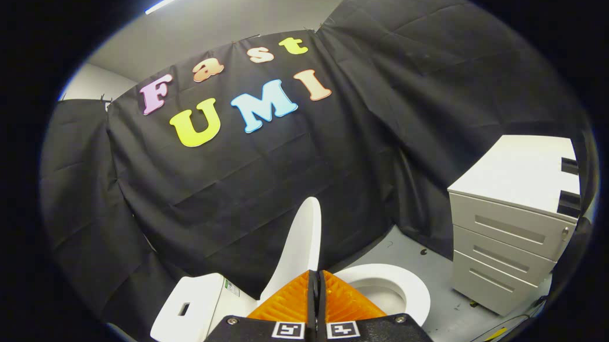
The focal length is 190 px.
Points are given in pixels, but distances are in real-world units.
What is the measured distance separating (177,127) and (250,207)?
786 mm

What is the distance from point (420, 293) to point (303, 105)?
1.272 meters

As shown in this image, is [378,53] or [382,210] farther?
[382,210]

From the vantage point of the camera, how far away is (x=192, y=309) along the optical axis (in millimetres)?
268

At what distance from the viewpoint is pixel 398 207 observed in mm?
1209

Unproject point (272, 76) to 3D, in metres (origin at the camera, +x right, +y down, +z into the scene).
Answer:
(-0.245, -0.792, 1.214)

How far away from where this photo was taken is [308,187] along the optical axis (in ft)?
3.745

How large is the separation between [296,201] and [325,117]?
25.83 inches

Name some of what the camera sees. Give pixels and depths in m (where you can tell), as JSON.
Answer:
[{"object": "toilet lid", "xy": [298, 247]}, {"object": "bowl", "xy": [403, 289], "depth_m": 0.302}, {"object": "tank", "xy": [193, 314]}]

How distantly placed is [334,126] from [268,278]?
1210 millimetres

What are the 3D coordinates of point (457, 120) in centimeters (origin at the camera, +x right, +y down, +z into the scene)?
(74.8, -32.5, 70.5)

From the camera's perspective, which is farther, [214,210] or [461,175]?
[214,210]

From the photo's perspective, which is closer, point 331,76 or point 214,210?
point 214,210

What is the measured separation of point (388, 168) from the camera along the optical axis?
1214 mm

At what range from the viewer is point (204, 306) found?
0.281 meters

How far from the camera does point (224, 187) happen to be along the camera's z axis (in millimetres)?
1046

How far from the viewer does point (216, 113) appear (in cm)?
110.9

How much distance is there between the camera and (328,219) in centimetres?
113.1
